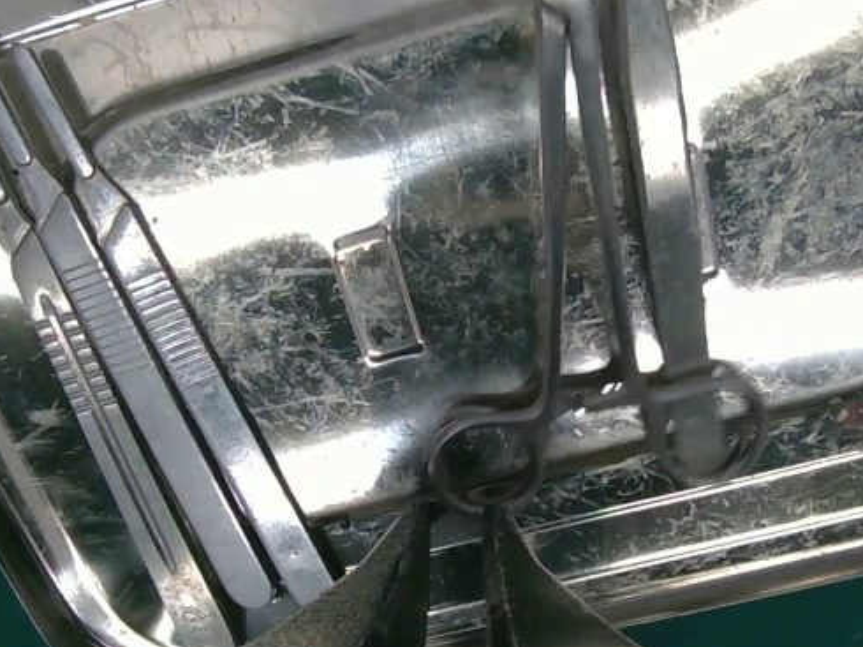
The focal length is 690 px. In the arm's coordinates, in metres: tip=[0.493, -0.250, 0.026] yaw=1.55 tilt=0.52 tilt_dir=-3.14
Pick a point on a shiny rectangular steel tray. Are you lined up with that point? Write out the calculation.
Shiny rectangular steel tray: at (319, 134)
Going straight down, the gripper lands at: (460, 507)
Error right in the image: about -0.026 m
Error up in the image: about 0.075 m
Image right, in the arm's axes = (cos(yaw), sin(yaw)) = (cos(1.55), sin(1.55)) = (0.021, 1.000)
Image up, in the arm's axes = (-sin(yaw), cos(yaw)) = (-1.000, 0.021)
Move = error right * image right + error up * image up = -0.026 * (0.021, 1.000) + 0.075 * (-1.000, 0.021) = (-0.076, -0.024) m
Goal = tip + move = (0.493, -0.250) + (-0.076, -0.024) = (0.417, -0.274) m
Length of the move = sqrt((-0.076)^2 + (-0.024)^2) = 0.080 m
Lined up (within 0.02 m)? 0.080 >= 0.02, so no
